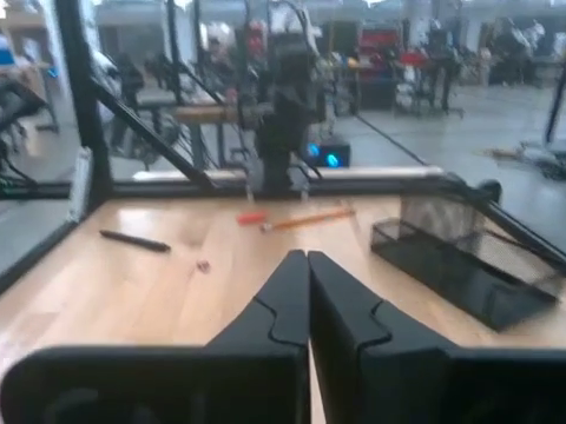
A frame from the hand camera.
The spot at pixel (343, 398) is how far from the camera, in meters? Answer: 0.068 m.
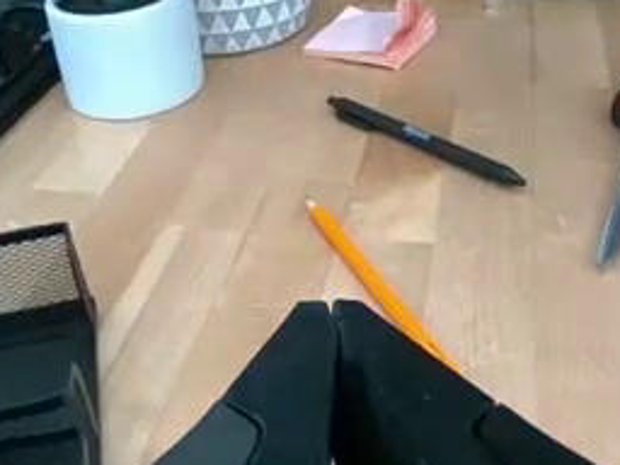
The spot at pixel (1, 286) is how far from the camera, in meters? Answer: 0.345 m.
